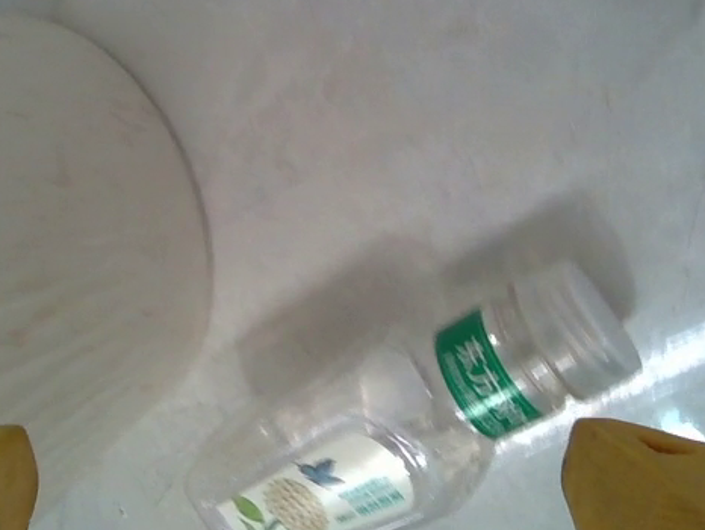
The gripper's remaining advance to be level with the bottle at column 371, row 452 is 70 mm.
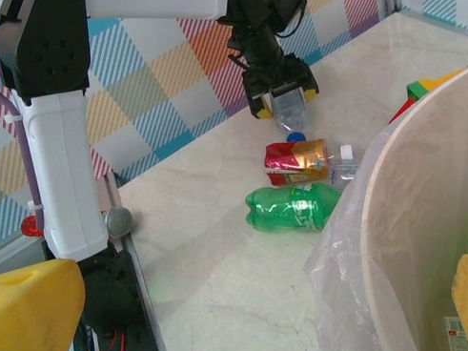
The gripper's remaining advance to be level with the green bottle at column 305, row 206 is 326 mm.
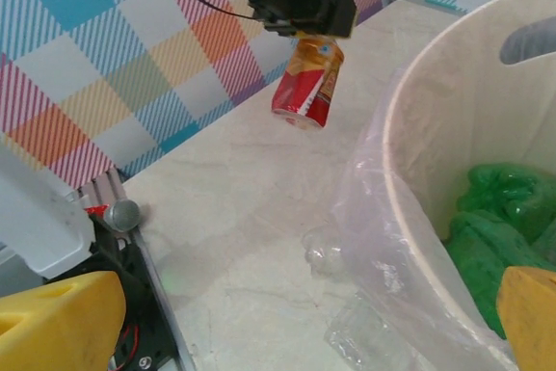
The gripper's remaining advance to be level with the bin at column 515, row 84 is 193 mm.
